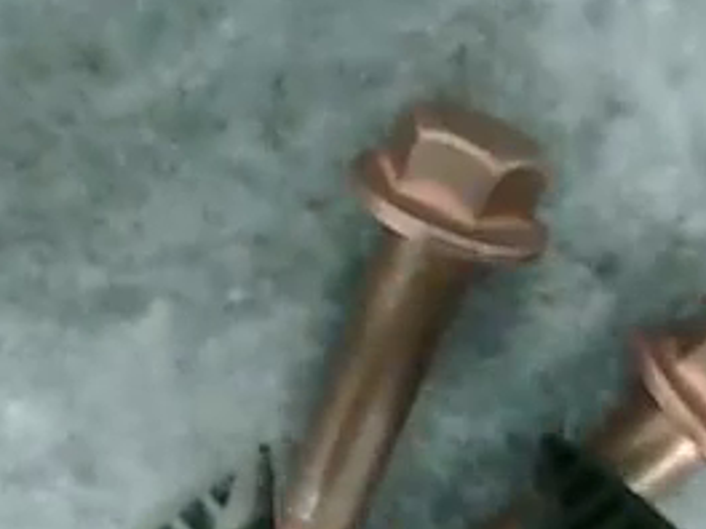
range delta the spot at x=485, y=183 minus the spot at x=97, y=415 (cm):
-2.3
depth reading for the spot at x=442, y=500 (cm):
13.8
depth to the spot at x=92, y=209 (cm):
13.1
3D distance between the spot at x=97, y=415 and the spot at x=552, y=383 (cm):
5.2
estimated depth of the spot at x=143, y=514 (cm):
14.2
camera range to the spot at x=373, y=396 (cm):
12.6
